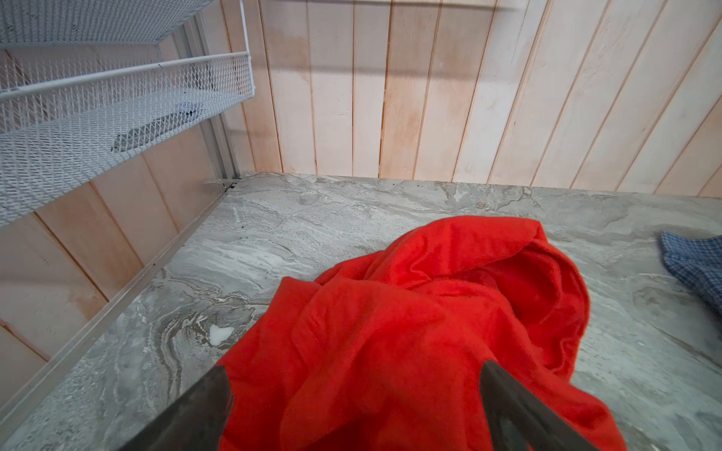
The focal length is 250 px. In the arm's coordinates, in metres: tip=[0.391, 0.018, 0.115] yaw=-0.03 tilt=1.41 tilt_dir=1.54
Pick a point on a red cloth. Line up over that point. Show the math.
Red cloth: at (354, 368)
Where the gripper would land: (352, 440)
Gap right in the picture ≈ 0.001 m
Gap up in the picture ≈ 0.020 m
Picture right, in the arm's axes = (cos(yaw), sin(yaw)) = (cos(-0.03), sin(-0.03)) = (1.000, -0.030)
Picture up, in the arm's axes = (-sin(yaw), cos(yaw)) = (0.030, 1.000)
Move = gap right * picture right + gap up * picture up = 0.001 * (1.000, -0.030) + 0.020 * (0.030, 1.000) = (0.002, 0.020) m
Target = tip + move = (0.391, 0.018) + (0.002, 0.020) = (0.393, 0.038) m
Length of the move = sqrt(0.002^2 + 0.020^2) = 0.02010 m
Lined up before the move (within 0.02 m)? 0.02010 >= 0.02, so no
